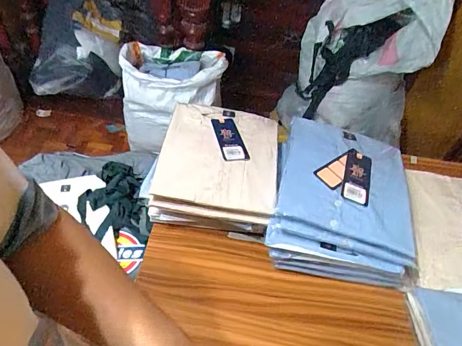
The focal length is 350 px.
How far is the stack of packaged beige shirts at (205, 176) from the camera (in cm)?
67.4
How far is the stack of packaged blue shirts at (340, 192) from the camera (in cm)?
63.3
